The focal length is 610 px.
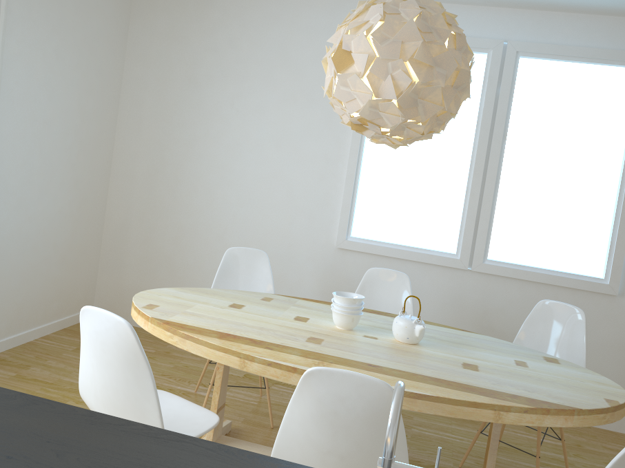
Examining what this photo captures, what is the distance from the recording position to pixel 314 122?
14.5 ft

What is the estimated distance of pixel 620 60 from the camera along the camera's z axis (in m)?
3.93

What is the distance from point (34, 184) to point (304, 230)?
6.12ft

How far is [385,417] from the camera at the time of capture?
1.74m

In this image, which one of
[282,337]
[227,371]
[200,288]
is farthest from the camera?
[200,288]

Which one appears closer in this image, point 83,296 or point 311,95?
point 311,95

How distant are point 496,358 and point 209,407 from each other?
5.50 feet

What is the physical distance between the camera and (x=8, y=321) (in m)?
3.92

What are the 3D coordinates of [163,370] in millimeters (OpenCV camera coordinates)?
(-969, 888, 4005)

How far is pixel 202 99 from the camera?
15.0 feet

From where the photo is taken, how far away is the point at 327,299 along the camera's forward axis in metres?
4.50

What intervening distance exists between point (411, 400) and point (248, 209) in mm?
2663

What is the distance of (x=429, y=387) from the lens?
223 cm

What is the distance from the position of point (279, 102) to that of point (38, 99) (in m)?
1.64

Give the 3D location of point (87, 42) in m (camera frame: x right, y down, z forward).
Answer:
(-1.58, -1.35, 4.18)

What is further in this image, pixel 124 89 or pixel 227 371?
pixel 124 89

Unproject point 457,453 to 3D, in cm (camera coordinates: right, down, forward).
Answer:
(80, 121, 346)

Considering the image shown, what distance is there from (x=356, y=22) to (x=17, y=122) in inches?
92.0

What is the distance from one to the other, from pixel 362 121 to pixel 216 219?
93.8 inches

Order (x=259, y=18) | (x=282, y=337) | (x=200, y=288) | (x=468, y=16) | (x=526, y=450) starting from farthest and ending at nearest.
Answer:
(x=259, y=18)
(x=468, y=16)
(x=526, y=450)
(x=200, y=288)
(x=282, y=337)

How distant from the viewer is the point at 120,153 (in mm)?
4759

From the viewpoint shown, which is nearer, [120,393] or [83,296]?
[120,393]

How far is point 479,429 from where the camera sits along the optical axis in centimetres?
328
